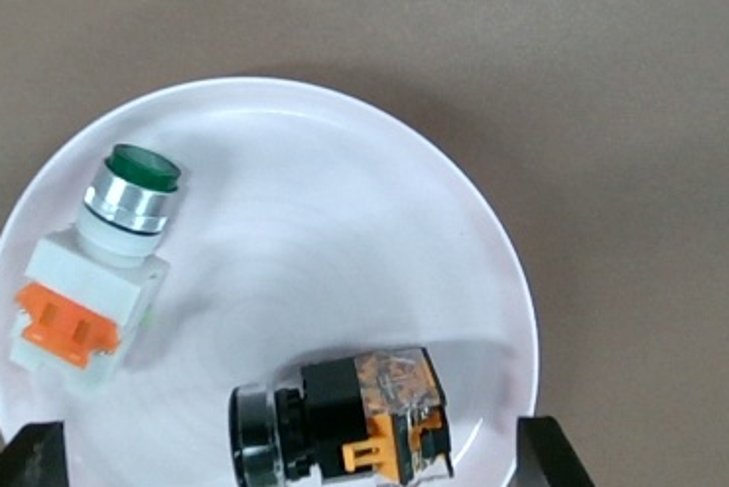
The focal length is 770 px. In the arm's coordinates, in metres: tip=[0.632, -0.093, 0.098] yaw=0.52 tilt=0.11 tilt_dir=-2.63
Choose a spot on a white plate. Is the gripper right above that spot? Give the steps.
White plate: pixel (326, 235)
Where the gripper would land: (338, 296)
Offset right in the image: about -0.003 m
Offset up in the image: about 0.020 m
Image right, in the arm's axes = (cos(yaw), sin(yaw)) = (cos(0.52), sin(0.52)) = (0.868, 0.497)
Image up, in the arm's axes = (-sin(yaw), cos(yaw)) = (-0.497, 0.868)
Move = offset right * image right + offset up * image up = -0.003 * (0.868, 0.497) + 0.020 * (-0.497, 0.868) = (-0.013, 0.016) m
Target = tip + move = (0.632, -0.093) + (-0.013, 0.016) = (0.619, -0.077) m
Distance to move = sqrt((-0.013)^2 + 0.016^2) = 0.021 m
Lined up (within 0.02 m)? 0.021 >= 0.02, so no
